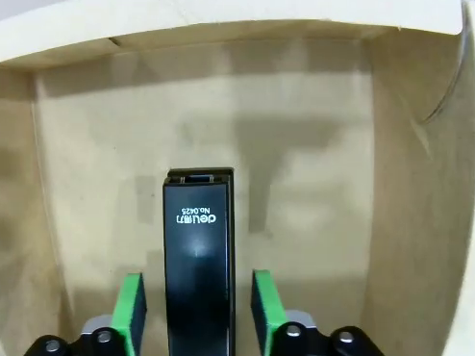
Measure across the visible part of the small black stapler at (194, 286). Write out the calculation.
Real size: about 2.6 cm
Edge pixels: (165, 287), (234, 286)
Size in pixels = sqrt((234 - 165)^2 + (287 - 286)^2) = 69 px
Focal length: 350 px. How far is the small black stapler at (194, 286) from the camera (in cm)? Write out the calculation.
Depth = focal length * real size / size in pixels = 350 * 2.6 / 69 = 13.2 cm
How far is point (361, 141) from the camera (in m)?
0.164
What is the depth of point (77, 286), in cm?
19.6
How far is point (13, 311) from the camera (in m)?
0.142
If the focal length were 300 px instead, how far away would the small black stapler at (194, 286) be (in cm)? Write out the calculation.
Depth = focal length * real size / size in pixels = 300 * 2.6 / 69 = 11.3 cm
